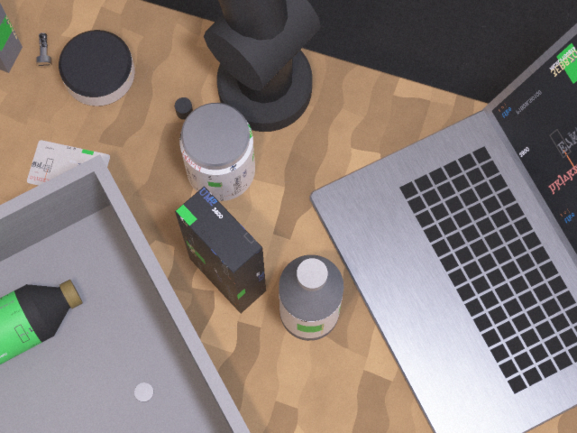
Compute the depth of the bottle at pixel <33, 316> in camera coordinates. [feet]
4.1 feet
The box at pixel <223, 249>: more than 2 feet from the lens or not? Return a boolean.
True
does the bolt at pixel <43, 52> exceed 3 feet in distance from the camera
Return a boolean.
True
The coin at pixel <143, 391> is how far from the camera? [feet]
4.2 feet
